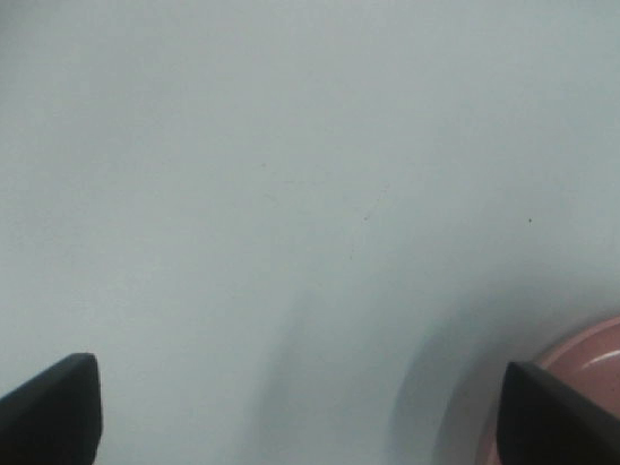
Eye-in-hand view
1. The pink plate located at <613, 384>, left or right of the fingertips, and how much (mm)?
Roughly 151 millimeters to the right for the pink plate located at <613, 384>.
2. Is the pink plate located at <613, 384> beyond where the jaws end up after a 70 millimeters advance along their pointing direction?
Yes.
